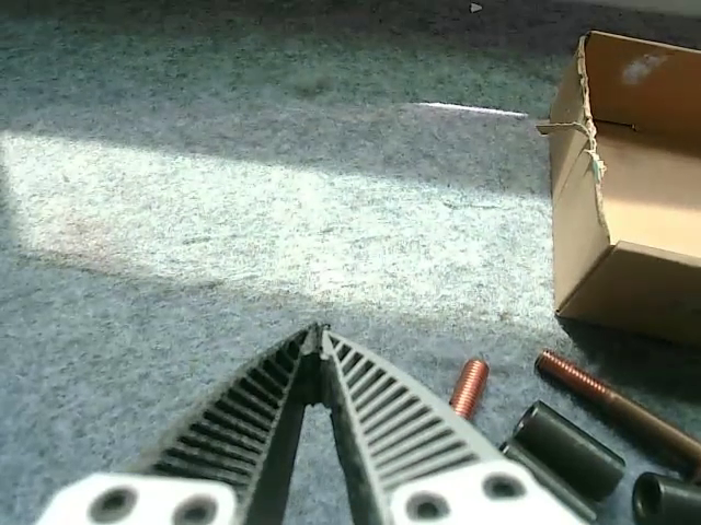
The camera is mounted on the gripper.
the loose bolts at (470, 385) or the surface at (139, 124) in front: the loose bolts at (470, 385)
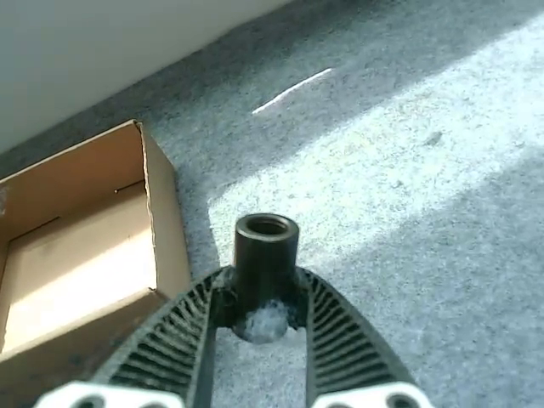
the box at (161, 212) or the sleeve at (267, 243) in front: the sleeve
